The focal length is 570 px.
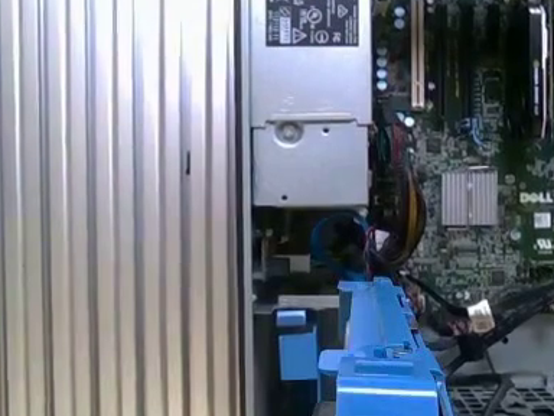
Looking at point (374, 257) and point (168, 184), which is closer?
point (374, 257)

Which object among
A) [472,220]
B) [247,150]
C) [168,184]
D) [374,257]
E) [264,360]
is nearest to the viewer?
[247,150]

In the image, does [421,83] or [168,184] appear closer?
[421,83]

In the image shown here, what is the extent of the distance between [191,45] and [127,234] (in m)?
0.166

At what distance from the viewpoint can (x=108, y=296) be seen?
488 millimetres

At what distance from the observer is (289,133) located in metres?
0.313

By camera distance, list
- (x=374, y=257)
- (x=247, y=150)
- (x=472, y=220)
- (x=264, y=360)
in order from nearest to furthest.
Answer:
(x=247, y=150)
(x=264, y=360)
(x=374, y=257)
(x=472, y=220)

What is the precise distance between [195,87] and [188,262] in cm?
14.5

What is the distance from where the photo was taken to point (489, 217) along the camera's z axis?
16.97 inches

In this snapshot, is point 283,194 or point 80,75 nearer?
point 283,194

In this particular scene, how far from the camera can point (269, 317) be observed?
325 millimetres

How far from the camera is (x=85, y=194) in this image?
1.620 ft

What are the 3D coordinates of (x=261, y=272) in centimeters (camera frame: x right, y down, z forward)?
(-0.8, 3.8, 33.6)

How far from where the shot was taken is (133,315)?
485 mm

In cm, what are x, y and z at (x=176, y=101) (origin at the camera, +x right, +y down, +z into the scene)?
(-8.2, -8.7, 49.1)

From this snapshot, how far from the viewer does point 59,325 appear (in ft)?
1.614

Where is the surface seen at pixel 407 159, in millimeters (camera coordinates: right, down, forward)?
(87, -32, 374)

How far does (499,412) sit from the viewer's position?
0.382 m

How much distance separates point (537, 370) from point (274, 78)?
0.323 m

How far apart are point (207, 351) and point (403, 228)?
7.98 inches

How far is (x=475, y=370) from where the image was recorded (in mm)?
446

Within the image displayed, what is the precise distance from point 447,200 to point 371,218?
63mm

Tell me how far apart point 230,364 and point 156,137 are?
199mm
